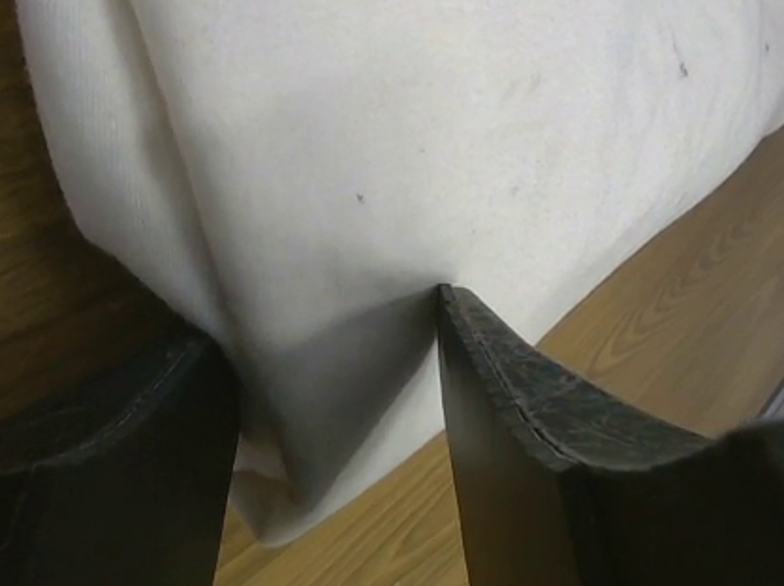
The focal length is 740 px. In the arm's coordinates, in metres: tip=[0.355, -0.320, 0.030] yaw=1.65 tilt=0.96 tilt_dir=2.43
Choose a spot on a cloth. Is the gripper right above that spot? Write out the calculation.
Cloth: at (384, 29)
Going straight down, the gripper lands at: (341, 299)
Offset right in the image ≈ 0.004 m
Offset up in the image ≈ 0.054 m
Image right, in the arm's axes = (cos(yaw), sin(yaw)) = (cos(1.65), sin(1.65)) = (-0.079, 0.997)
Image up, in the arm's axes = (-sin(yaw), cos(yaw)) = (-0.997, -0.079)
Move = offset right × image right + offset up × image up = 0.004 × (-0.079, 0.997) + 0.054 × (-0.997, -0.079) = (-0.054, 0.000) m
New position = tip + move = (0.355, -0.320) + (-0.054, 0.000) = (0.301, -0.320) m
Length of the move = √((-0.054)² + 0.000²) = 0.054 m
Lined up (within 0.02 m)? 0.054 ≥ 0.02, so no
